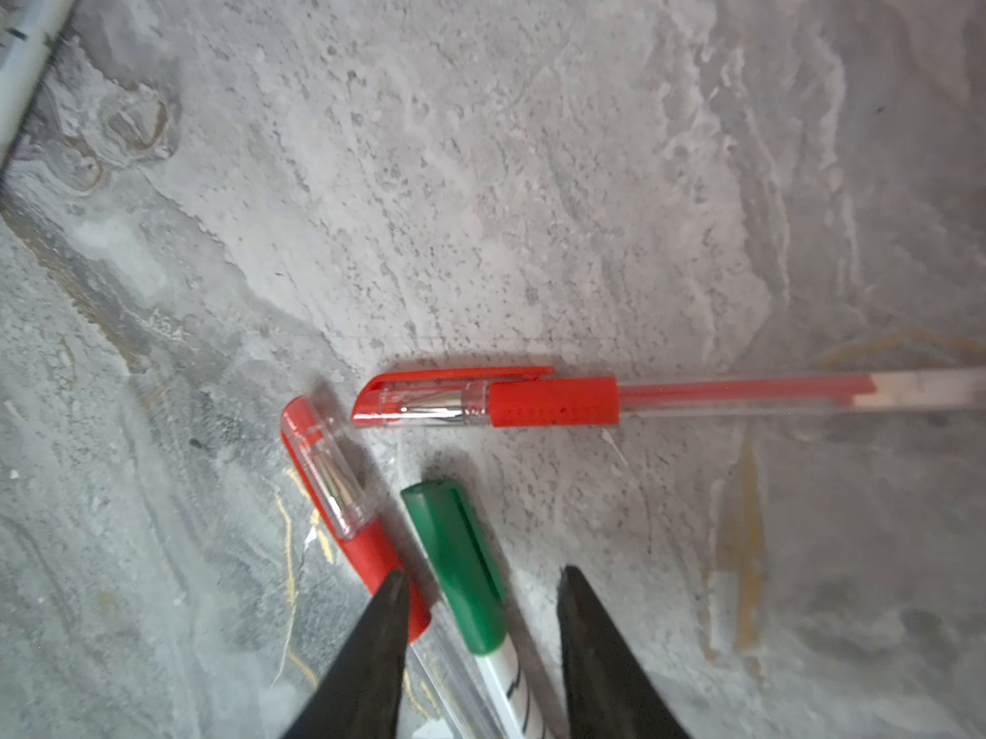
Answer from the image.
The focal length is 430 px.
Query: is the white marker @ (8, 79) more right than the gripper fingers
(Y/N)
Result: N
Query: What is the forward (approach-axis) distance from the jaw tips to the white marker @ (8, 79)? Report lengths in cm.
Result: Around 8.2 centimeters
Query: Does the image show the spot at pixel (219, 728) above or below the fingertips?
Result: Below
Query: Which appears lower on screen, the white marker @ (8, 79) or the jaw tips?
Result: The jaw tips
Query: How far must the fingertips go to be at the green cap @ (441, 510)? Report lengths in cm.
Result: Around 2.0 centimeters
